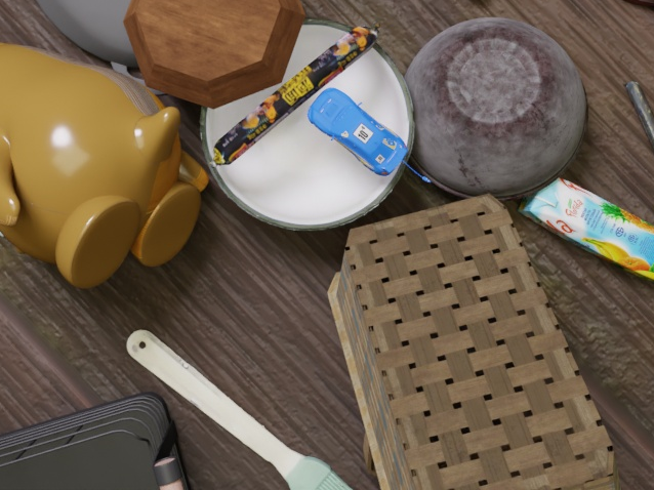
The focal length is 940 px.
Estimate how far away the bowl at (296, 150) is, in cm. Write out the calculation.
Edge pixels: (231, 201), (393, 63)
Real size: about 16.0 cm
Size in pixels = sqrt((393 - 231)^2 + (201 - 63)^2) = 213 px
Distance from the camera = focal length * real size / size in pixels = 940 * 16.0 / 213 = 70.6 cm
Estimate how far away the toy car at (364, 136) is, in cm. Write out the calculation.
Edge pixels: (315, 98), (399, 165)
Real size: about 7.2 cm
Size in pixels = sqrt((399 - 315)^2 + (165 - 98)^2) = 107 px
Distance from the camera = focal length * real size / size in pixels = 940 * 7.2 / 107 = 63.3 cm
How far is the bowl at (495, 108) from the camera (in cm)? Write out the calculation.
Edge pixels: (413, 108), (586, 108)
Real size: about 12.8 cm
Size in pixels = 586 - 413 = 173 px
Distance from the camera = focal length * real size / size in pixels = 940 * 12.8 / 173 = 69.5 cm
